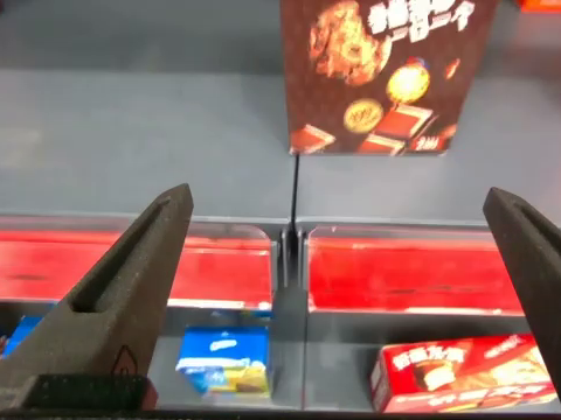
### what depth is the spot at pixel <227, 172> at
(in centimeters) Digits only.
21.5

### How far into the scene is the spot at pixel <497, 379>, counting from the camera (centimeters)? Digits only.
39.9

### What's the depth of the spot at pixel <16, 225> in this frame (centimeters)? Digits only.
20.3

### Tell me if the spot at pixel <427, 89> is beyond 30 cm from the camera.
No.

### Estimate the distance that separates the spot at pixel <227, 172> and the spot at pixel <427, 89>. (in centimeters) Digits only.
11.3

### Please report the distance between the lens and the spot at pixel <350, 107>. (in centimeters) Digits only.
19.2

### distance from camera to the spot at pixel <33, 252> (centimeters)? Digits only.
20.5

